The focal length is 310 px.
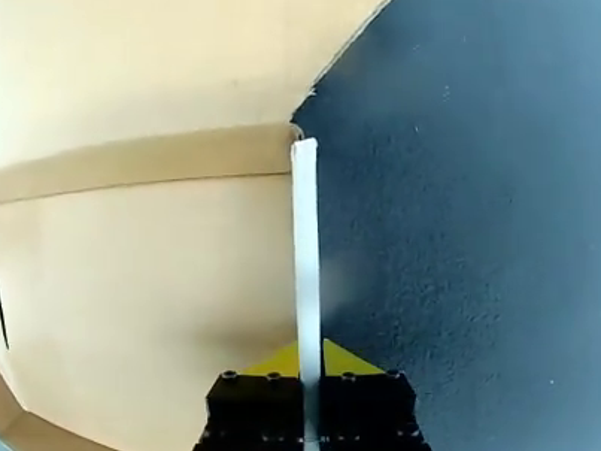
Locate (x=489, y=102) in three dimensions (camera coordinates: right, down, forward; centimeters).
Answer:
(7.8, -5.2, 10.6)

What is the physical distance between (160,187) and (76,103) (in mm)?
63

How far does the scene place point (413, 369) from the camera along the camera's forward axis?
0.355 ft

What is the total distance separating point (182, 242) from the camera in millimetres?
109

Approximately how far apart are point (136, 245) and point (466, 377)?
143 mm

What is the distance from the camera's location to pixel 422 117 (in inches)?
4.29

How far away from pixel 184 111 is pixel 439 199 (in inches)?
3.87

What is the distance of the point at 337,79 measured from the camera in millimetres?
111

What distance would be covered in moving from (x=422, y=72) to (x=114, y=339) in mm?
171

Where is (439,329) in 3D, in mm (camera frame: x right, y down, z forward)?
(53, 40, 108)

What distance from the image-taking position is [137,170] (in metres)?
0.106

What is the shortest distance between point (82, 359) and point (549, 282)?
218mm

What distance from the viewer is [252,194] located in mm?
107

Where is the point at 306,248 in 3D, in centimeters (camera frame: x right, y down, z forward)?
(0.1, 0.6, 7.6)

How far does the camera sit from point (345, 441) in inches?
2.34

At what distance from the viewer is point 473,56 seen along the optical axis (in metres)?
0.107

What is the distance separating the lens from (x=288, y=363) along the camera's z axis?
8.4cm
